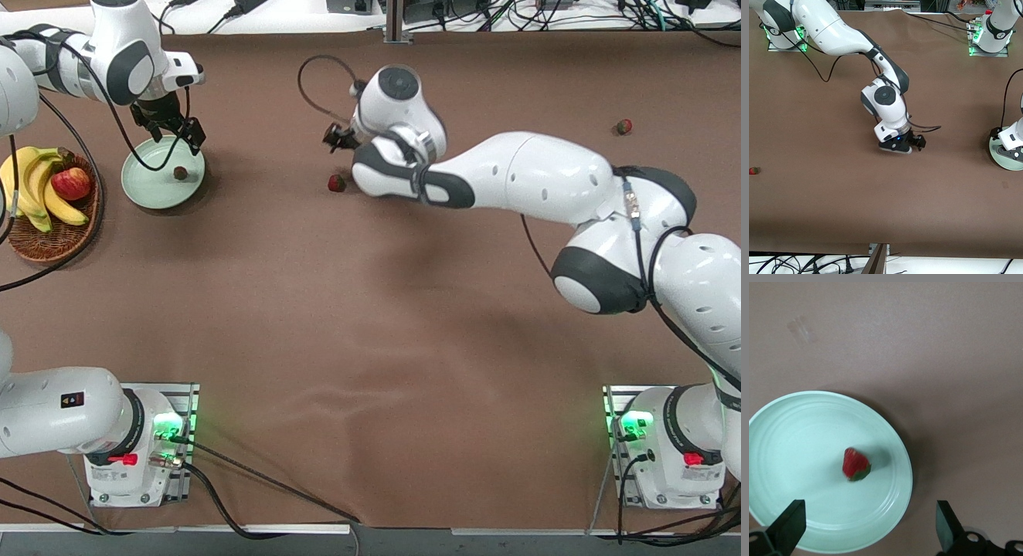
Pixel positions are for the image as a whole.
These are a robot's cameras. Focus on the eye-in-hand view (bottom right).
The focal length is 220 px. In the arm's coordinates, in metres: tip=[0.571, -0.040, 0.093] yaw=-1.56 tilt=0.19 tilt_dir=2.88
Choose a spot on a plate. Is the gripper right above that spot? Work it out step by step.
Plate: pixel (763, 431)
Going straight down, the gripper lands at: (880, 453)
Gap right in the image ≈ -0.130 m
Gap up in the image ≈ 0.029 m
Image right, in the arm's axes = (cos(yaw), sin(yaw)) = (cos(-1.56), sin(-1.56)) = (0.011, -1.000)
Image up, in the arm's axes = (-sin(yaw), cos(yaw)) = (1.000, 0.011)
Move = gap right × image right + gap up × image up = -0.130 × (0.011, -1.000) + 0.029 × (1.000, 0.011) = (0.028, 0.130) m
New position = tip + move = (0.571, -0.040) + (0.028, 0.130) = (0.599, 0.090) m
Length of the move = √(0.028² + 0.130²) = 0.133 m
Lined up (within 0.02 m)? 0.133 ≥ 0.02, so no
